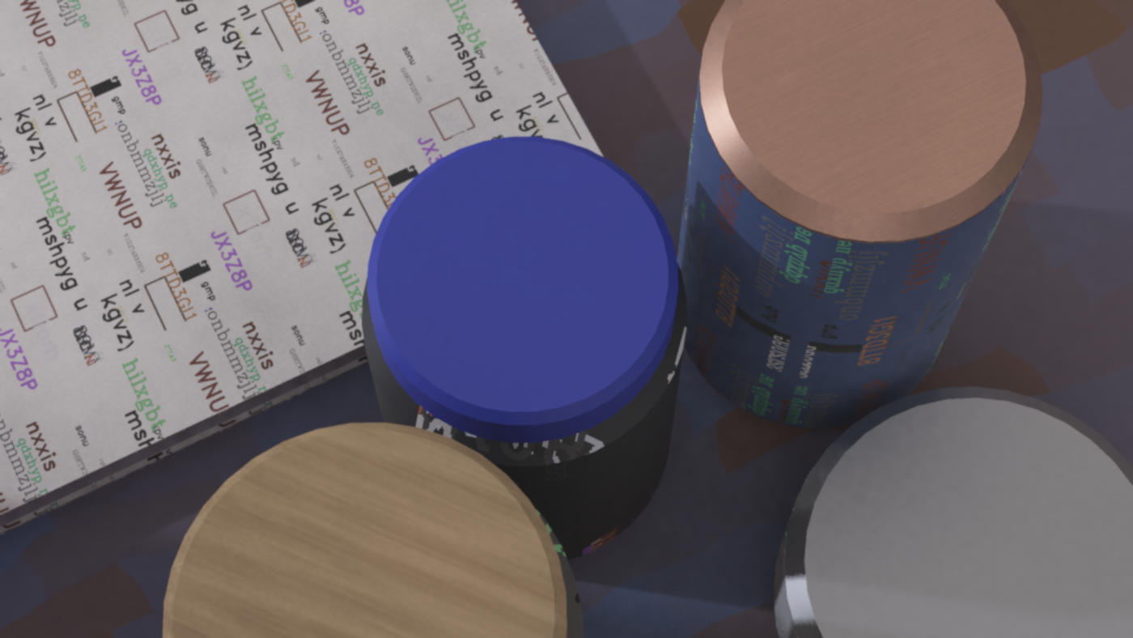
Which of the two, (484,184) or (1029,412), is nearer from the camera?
(484,184)

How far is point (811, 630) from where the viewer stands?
1.552 ft

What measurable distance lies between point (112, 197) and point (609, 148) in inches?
4.82

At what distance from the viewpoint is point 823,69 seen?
0.42m

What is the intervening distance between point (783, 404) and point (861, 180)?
0.10 meters

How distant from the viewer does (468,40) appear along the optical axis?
0.55 meters

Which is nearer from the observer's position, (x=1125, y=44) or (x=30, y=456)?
(x=30, y=456)

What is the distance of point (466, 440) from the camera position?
0.43m

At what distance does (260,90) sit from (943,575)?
20.3cm

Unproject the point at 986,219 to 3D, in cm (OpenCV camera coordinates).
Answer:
(8.1, -1.9, 42.5)

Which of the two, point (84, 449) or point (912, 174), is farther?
point (84, 449)

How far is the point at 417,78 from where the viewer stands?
0.54m

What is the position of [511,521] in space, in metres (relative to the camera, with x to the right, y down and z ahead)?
(-0.009, 0.034, 0.372)

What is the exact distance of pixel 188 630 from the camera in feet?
1.20

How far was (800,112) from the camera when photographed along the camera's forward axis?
1.373ft

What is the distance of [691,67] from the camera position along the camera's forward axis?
21.99 inches

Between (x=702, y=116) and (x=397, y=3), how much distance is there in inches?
5.87
